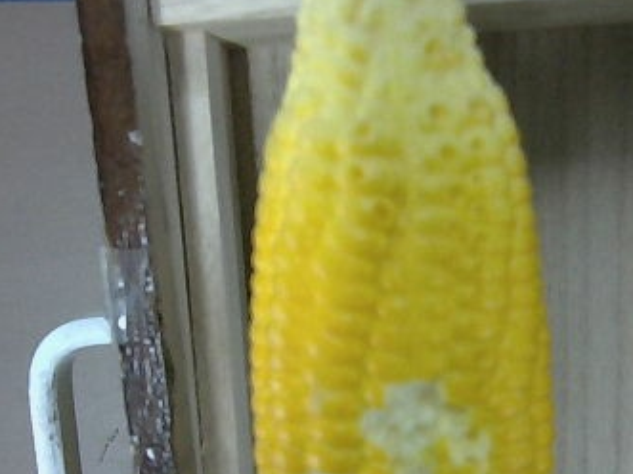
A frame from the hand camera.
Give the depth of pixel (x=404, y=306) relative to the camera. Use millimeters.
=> 114 millimeters
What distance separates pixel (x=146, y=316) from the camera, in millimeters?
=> 190 millimeters
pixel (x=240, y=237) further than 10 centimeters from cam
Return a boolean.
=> true
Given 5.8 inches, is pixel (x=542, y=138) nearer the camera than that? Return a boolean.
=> false
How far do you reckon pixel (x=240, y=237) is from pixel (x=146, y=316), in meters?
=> 0.043 meters
